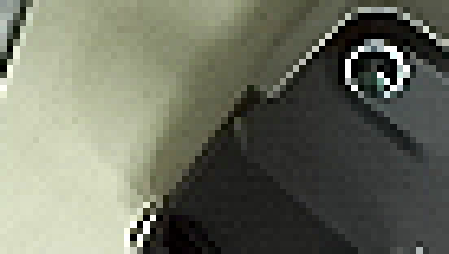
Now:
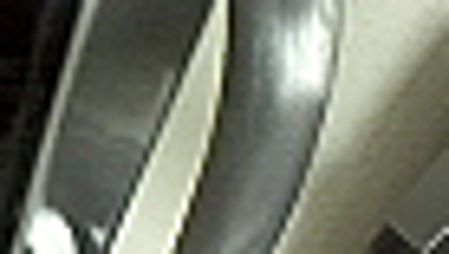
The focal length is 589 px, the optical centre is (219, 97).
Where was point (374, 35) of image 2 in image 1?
out of view
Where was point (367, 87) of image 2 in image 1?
out of view
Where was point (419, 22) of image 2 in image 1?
out of view
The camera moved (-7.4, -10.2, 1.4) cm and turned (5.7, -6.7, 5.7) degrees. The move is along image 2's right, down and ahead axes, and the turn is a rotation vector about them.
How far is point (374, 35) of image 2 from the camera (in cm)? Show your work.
Match in image 1: out of view, so can't triangulate
Depth by eye ≈ 77.3 cm
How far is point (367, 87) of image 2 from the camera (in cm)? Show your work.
Match in image 1: out of view, so can't triangulate
Depth by eye ≈ 80.3 cm
